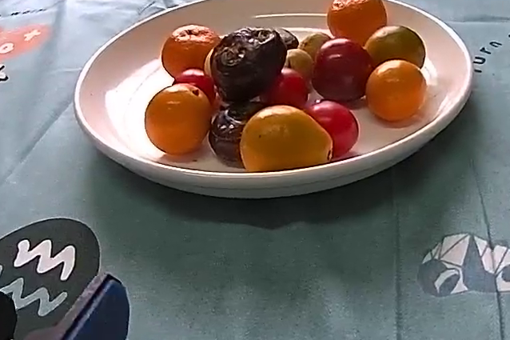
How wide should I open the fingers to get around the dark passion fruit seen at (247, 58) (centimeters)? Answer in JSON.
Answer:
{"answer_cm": 4.4}
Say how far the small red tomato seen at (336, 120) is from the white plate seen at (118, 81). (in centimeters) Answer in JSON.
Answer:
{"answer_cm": 16.8}
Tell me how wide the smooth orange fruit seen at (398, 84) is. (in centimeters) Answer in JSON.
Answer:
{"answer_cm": 3.5}
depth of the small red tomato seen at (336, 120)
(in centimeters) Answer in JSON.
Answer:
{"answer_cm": 25.1}
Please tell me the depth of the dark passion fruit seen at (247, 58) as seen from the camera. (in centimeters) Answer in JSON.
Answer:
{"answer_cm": 26.3}
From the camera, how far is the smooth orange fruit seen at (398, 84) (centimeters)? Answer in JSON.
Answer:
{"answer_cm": 27.4}
